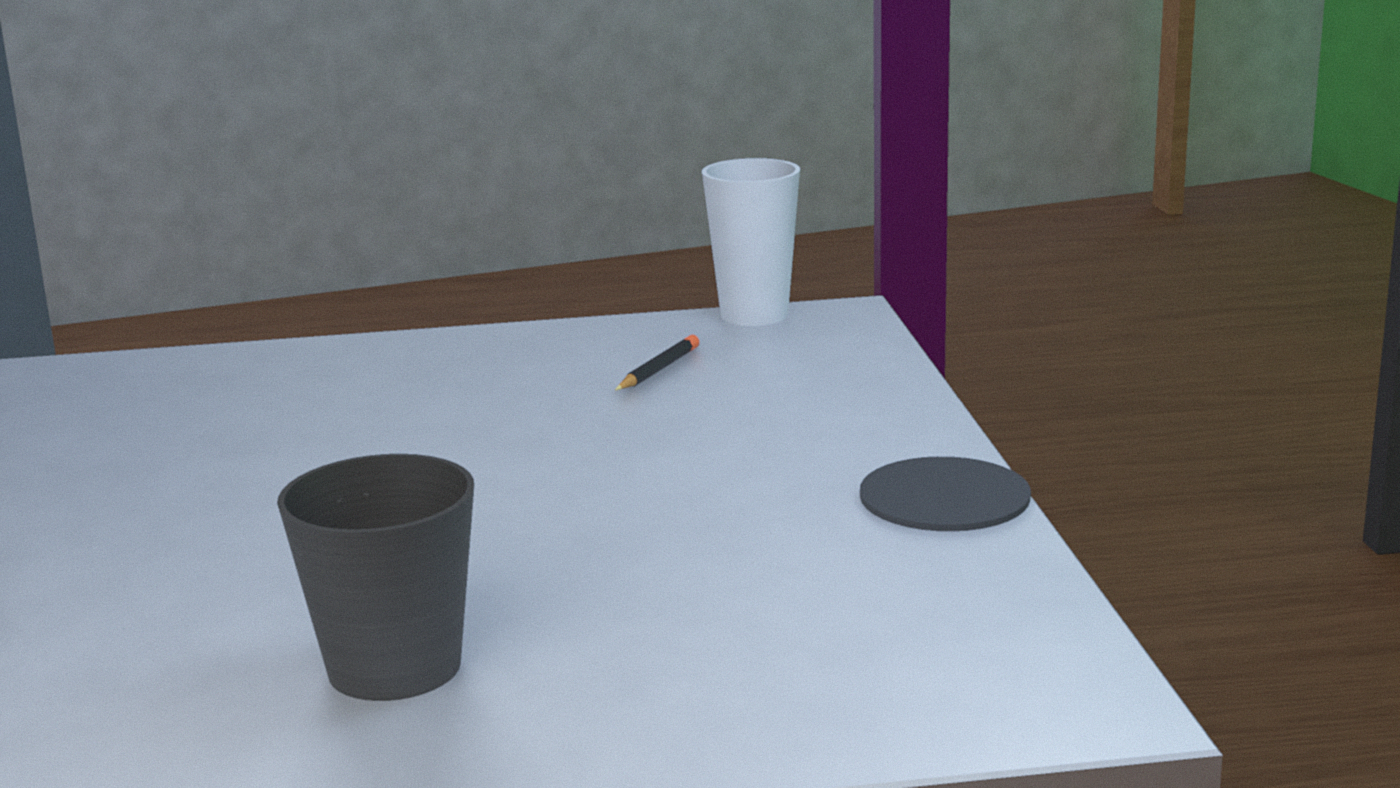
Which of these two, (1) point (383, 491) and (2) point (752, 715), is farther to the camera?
(1) point (383, 491)

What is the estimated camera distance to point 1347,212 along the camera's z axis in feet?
13.757

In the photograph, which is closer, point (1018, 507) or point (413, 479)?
point (413, 479)

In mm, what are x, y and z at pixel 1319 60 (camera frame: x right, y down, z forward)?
(1483, -799, 4450)

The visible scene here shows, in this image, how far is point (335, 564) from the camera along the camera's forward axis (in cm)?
78.6

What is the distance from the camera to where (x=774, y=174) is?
51.03 inches

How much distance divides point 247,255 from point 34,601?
9.746 ft

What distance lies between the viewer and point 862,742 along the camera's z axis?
0.774 m

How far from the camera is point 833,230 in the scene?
4.195 m

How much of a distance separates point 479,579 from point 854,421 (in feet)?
0.930

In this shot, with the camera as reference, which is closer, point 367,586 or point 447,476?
point 367,586

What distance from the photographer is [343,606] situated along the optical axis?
0.797 m

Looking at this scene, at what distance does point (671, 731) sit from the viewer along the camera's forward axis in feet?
2.583

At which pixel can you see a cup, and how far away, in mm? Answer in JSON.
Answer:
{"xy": [386, 574], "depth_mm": 788}

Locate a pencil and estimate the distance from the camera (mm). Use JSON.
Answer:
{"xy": [659, 362], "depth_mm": 1201}

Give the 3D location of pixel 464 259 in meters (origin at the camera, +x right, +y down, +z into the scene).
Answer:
(-0.501, -0.286, 3.953)

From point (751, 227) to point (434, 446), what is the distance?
0.286 metres

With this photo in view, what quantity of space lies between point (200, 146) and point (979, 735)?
3.199 m

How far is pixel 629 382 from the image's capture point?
117.1 centimetres
